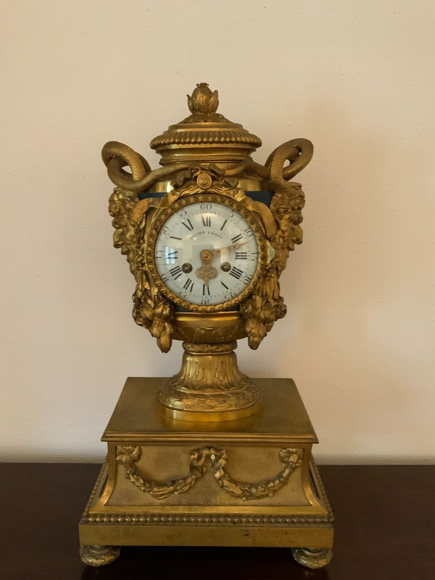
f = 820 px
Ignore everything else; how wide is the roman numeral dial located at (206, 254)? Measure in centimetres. around 9.4 centimetres
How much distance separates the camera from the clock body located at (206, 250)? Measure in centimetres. around 74.9 centimetres
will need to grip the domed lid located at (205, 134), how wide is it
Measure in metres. around 0.095 metres
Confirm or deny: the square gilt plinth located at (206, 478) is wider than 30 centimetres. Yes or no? no
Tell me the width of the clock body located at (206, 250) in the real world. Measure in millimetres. around 172 millimetres
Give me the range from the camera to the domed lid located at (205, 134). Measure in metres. around 0.750 metres
